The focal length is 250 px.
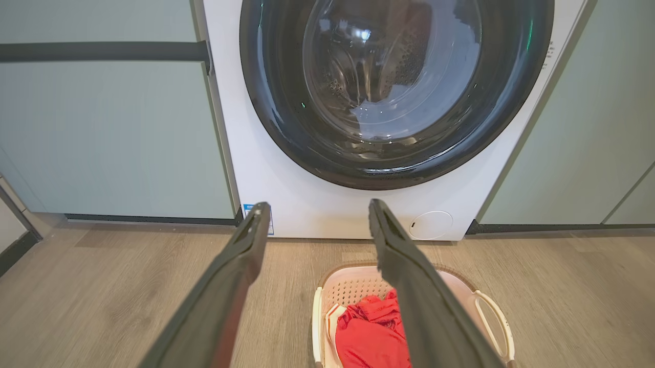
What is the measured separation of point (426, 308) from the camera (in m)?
0.06

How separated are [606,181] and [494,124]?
468 mm

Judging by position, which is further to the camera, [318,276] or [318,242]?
[318,242]

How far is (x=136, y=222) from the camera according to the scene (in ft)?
2.42

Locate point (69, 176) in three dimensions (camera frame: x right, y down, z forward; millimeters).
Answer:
(-605, 1, 567)

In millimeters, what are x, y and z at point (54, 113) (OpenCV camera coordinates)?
(-540, -125, 471)

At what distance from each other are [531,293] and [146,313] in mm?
920

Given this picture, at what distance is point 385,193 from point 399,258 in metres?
0.53

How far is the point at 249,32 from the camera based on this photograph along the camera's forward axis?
0.36 meters

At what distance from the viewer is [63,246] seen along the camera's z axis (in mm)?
662

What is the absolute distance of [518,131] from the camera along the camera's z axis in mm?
509

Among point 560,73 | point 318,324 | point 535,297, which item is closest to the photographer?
point 318,324

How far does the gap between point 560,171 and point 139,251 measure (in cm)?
109.6

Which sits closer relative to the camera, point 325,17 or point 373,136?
point 325,17

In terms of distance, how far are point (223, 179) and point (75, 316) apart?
0.44 meters

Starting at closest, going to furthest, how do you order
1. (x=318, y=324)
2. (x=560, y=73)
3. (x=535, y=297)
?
(x=318, y=324) → (x=560, y=73) → (x=535, y=297)

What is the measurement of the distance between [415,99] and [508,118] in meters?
0.17

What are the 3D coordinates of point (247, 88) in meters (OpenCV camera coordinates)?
(-0.131, -0.146, 0.416)

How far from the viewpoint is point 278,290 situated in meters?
0.59

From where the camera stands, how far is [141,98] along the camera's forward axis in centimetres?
45.7

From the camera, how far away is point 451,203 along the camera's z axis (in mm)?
619

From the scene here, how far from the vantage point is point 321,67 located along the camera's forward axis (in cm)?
44.5

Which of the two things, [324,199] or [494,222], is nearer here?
[324,199]
